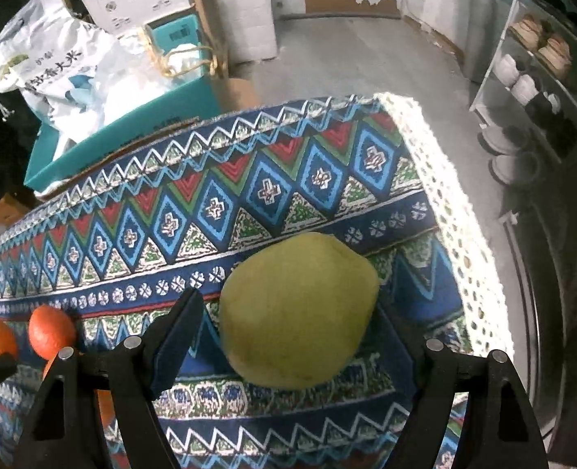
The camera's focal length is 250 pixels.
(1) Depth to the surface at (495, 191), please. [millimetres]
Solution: about 550 millimetres
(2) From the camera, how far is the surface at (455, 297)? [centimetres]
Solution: about 11.3 centimetres
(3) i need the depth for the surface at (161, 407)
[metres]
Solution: about 0.128 metres
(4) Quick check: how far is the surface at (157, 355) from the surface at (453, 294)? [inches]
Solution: about 5.5 inches
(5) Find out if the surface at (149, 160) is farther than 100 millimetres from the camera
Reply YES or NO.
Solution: YES
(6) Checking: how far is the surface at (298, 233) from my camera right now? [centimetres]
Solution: about 15.2 centimetres
